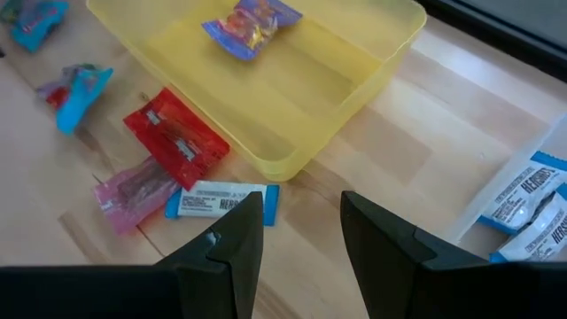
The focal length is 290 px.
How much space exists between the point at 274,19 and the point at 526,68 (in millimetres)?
255

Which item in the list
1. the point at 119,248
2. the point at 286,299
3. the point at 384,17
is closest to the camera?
the point at 286,299

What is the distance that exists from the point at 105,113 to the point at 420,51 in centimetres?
32.6

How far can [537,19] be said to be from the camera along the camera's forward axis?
0.290 m

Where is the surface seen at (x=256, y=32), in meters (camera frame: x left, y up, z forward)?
(0.027, 0.130, 0.296)

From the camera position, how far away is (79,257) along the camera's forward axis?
0.764 feet

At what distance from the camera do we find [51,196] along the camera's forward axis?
0.840 ft

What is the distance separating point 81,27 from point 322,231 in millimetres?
364

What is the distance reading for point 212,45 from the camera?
31.6 centimetres

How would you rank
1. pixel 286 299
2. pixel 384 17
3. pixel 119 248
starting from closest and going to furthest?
1. pixel 286 299
2. pixel 119 248
3. pixel 384 17

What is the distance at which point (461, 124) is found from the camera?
25.9cm

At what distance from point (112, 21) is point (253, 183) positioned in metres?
0.216

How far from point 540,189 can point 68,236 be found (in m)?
0.374

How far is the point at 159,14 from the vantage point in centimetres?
31.9

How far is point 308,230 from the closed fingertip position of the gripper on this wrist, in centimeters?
12.7

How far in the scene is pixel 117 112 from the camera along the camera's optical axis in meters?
0.289

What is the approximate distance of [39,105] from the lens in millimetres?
299

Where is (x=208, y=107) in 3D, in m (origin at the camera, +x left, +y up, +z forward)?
(0.073, 0.050, 0.283)

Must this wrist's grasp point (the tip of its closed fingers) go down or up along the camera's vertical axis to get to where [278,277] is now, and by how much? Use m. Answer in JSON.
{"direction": "down", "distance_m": 0.071}

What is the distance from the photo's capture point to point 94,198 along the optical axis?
253 millimetres

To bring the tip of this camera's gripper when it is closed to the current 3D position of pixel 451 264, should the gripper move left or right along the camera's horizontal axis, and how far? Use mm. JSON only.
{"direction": "right", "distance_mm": 24}

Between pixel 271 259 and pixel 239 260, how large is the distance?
0.553ft

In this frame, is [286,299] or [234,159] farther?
[234,159]

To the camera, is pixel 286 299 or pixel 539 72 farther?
pixel 539 72

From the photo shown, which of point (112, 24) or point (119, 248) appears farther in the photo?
point (112, 24)

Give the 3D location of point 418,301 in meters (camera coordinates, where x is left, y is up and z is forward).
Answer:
(-0.029, -0.031, 0.062)

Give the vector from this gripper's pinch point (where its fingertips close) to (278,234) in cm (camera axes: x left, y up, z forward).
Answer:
(1.4, -4.2, 12.1)
